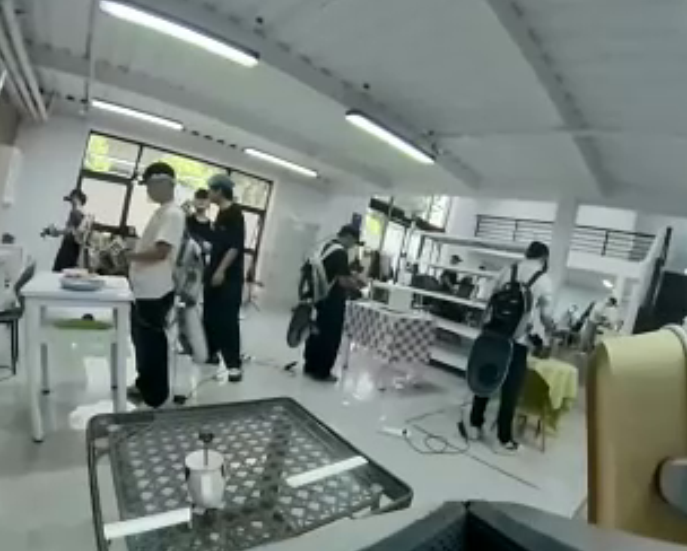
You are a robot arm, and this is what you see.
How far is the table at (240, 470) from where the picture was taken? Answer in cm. 76.0 cm
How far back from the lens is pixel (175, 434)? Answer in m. 0.875 m
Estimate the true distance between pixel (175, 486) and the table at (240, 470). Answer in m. 0.157 m
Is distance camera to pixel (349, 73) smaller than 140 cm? No
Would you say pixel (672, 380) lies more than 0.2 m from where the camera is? No
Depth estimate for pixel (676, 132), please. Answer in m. 1.954 m
